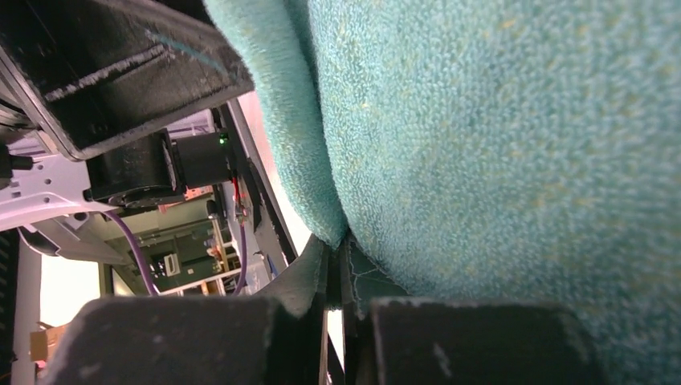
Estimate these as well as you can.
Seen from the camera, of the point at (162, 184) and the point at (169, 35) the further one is the point at (162, 184).
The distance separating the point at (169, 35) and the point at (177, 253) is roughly 4.209 m.
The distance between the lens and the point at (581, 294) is 0.061 m.
